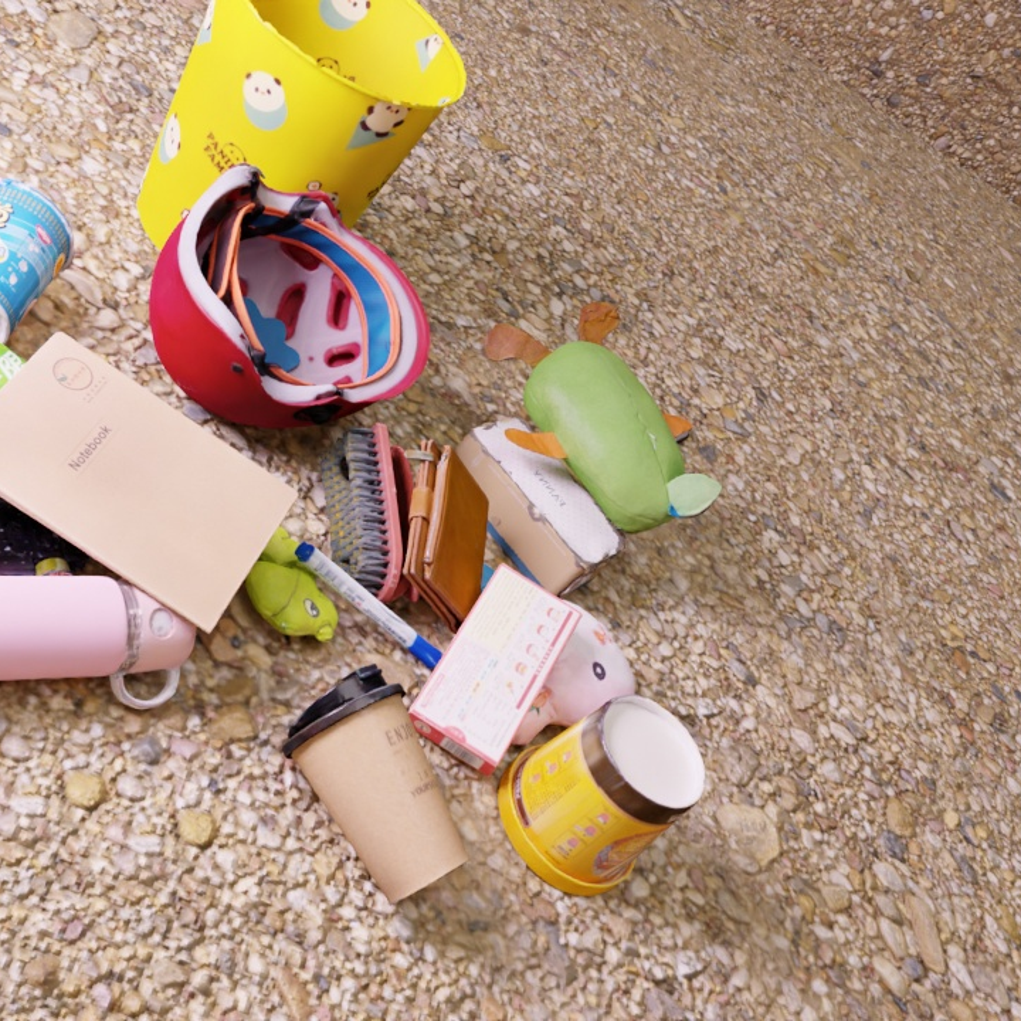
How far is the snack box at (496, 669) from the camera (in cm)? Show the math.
Edge pixels: (541, 588), (444, 750)
True span ≈ 14.5 cm
Span in pixels = √((541 - 444)² + (750 - 588)²) = 189 px
Focal length ≈ 1300 px
Distance = focal length · true span / span in pixels = 1300 · 14.5 / 189 = 99.7 cm
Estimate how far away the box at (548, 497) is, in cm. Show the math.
Edge pixels: (470, 431), (589, 575)
True span ≈ 16.9 cm
Span in pixels = √((589 - 470)² + (575 - 431)²) = 187 px
Distance = focal length · true span / span in pixels = 1300 · 16.9 / 187 = 117.5 cm
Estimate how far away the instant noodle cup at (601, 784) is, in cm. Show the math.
Edge pixels: (518, 853), (692, 737)
True span ≈ 15.4 cm
Span in pixels = √((692 - 518)² + (853 - 737)²) = 209 px
Distance = focal length · true span / span in pixels = 1300 · 15.4 / 209 = 95.8 cm
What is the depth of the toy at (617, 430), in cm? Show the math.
Edge pixels: (505, 324), (640, 532)
True span ≈ 22.8 cm
Span in pixels = √((640 - 505)² + (532 - 324)²) = 248 px
Distance = focal length · true span / span in pixels = 1300 · 22.8 / 248 = 119.5 cm
